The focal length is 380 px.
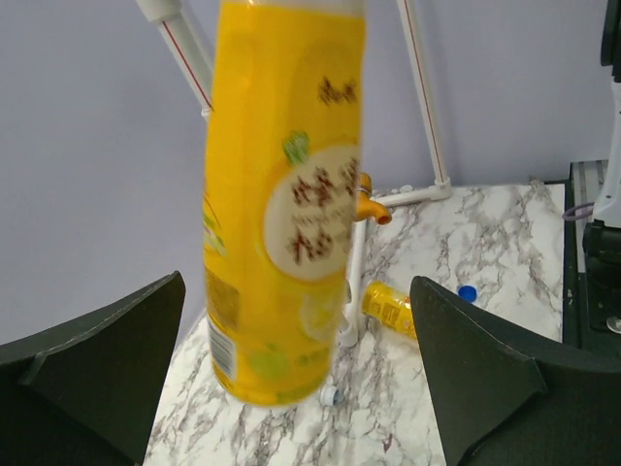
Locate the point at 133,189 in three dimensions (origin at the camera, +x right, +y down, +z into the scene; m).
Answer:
(-0.359, -0.095, 0.753)

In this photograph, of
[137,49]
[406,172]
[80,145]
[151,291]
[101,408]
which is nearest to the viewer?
[101,408]

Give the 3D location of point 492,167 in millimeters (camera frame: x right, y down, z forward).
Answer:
(412, -162, 873)

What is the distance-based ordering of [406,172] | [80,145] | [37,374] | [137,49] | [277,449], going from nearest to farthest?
[37,374] → [277,449] → [80,145] → [137,49] → [406,172]

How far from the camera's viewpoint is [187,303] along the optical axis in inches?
34.57

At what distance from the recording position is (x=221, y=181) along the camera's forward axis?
0.434 ft

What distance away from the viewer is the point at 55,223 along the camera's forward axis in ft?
2.08

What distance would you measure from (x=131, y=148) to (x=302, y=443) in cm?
62.3

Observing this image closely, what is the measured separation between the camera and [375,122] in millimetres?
890

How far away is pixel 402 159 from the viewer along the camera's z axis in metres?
0.93

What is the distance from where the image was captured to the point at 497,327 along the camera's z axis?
92mm

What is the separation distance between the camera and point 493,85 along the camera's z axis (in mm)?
741

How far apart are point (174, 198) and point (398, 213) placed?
512 millimetres

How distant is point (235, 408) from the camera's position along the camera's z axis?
0.68 m

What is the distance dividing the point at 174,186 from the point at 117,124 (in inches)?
6.70

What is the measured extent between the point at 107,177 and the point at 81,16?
27.7cm

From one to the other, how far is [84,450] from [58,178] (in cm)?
68.3

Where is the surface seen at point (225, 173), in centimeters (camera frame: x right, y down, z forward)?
(-3.0, -2.2, 13.0)

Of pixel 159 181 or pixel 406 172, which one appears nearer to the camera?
pixel 159 181

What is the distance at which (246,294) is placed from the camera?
0.15 m

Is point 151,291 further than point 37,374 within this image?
Yes

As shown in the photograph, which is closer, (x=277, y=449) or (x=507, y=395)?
(x=507, y=395)

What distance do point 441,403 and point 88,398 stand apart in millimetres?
98
